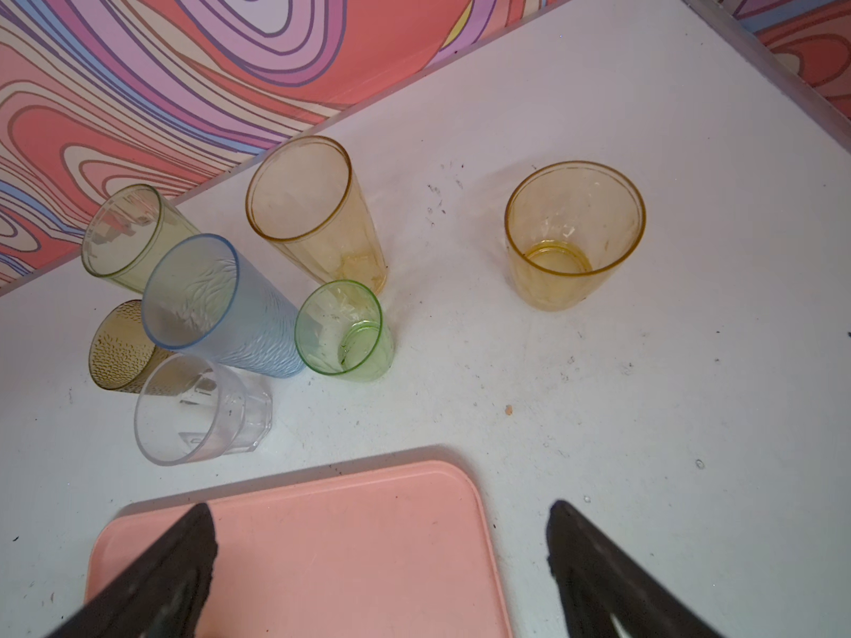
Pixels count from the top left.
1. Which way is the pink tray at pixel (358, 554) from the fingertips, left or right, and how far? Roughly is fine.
Left 0.01 m.
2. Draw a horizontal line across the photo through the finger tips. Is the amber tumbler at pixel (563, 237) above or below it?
Above.
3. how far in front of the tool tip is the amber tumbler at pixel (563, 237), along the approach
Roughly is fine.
0.25 m.
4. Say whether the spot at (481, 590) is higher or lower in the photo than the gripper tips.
Lower.
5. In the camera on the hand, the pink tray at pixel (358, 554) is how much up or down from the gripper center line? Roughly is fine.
Down 0.20 m.
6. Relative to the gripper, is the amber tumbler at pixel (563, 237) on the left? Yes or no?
No.
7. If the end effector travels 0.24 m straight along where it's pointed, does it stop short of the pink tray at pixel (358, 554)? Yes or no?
No.
